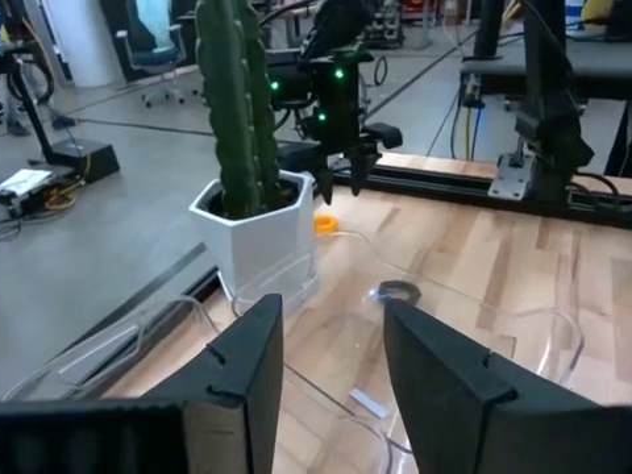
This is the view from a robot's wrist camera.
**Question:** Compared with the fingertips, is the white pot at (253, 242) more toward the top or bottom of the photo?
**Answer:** top

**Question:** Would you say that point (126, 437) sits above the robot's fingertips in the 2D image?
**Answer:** no

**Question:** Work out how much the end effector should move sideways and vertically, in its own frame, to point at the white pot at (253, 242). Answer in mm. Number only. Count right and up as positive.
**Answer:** -61, -102

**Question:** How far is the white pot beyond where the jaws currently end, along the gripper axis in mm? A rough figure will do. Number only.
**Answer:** 330

